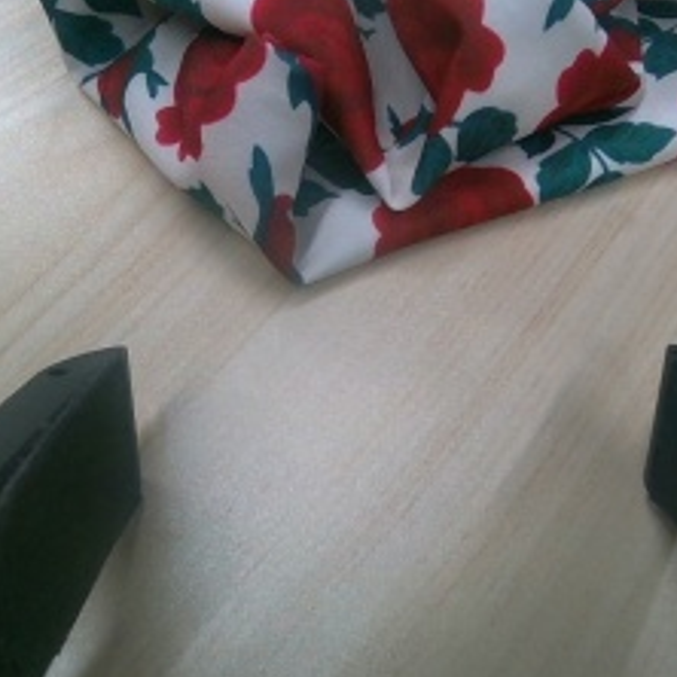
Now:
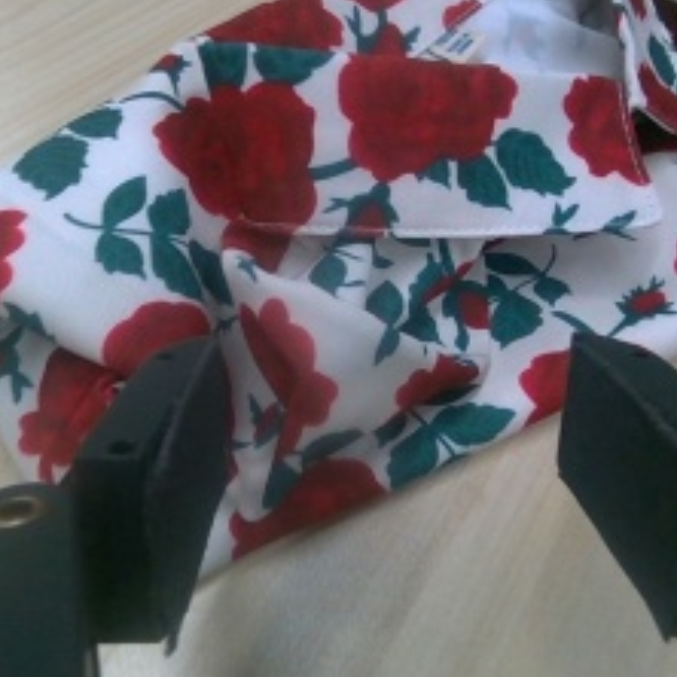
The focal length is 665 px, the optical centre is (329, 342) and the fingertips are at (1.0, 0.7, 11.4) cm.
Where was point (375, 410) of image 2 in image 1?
[536, 94]
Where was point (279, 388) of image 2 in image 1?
[431, 73]
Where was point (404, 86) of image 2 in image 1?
out of view
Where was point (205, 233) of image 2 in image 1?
out of view
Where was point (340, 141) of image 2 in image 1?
out of view
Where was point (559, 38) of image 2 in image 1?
out of view
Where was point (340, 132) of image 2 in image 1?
out of view
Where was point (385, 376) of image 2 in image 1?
[553, 49]
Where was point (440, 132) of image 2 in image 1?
out of view
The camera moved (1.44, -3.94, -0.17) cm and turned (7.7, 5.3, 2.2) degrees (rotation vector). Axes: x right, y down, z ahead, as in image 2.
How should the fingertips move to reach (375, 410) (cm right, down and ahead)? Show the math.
Same point in image 1: (536, 94)
Lens distortion: small
Corrected for the turn = (536, 94) rotated by (-7.7, -5.3, -2.2) degrees = (456, 190)
Shift in y = 190 - 410 = -220 px
Pixels from centre = 190 - 342 = -152 px
Depth = (focal length × move down - pixels from centre × move ahead) / shift = (665 × (-3.94) - (-152) × (-0.17)) / (-220) = (-2620.1 - 25.84) / (-220) = -2645.94 / (-220) = 12.0 cm
Right of the camera = (x - centre x) × depth / focal length = (375 - 329) × 12.0 / 665 = 0.8 cm
Down from the camera = (y - centre y) × depth / focal length = (410 - 342) × 12.0 / 665 = 1.2 cm
From the fingertips = (right, down, depth) - fingertips = (0.8, 1.2, 12.0) - (1.0, 0.7, 11.4) = (-0.2, 0.5, 0.6) cm
Between the fingers? yes
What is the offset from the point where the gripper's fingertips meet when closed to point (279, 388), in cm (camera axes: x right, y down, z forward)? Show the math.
Same point in image 1: (431, 73)
Lens distortion: small
Corrected for the turn = (431, 73) rotated by (-7.7, -5.3, -2.2) degrees = (357, 172)
Shift in y = 172 - 388 = -216 px
Pixels from centre = 172 - 342 = -170 px
Depth = (focal length × move down - pixels from centre × move ahead) / shift = (665 × (-3.94) - (-170) × (-0.17)) / (-216) = (-2620.1 - 28.9) / (-216) = -2649 / (-216) = 12.3 cm
Right of the camera = (x - centre x) × depth / focal length = (279 - 329) × 12.3 / 665 = -0.9 cm
Down from the camera = (y - centre y) × depth / focal length = (388 - 342) × 12.3 / 665 = 0.9 cm
From the fingertips = (right, down, depth) - fingertips = (-0.9, 0.9, 12.3) - (1.0, 0.7, 11.4) = (-1.9, 0.2, 0.9) cm
Between the fingers? maybe
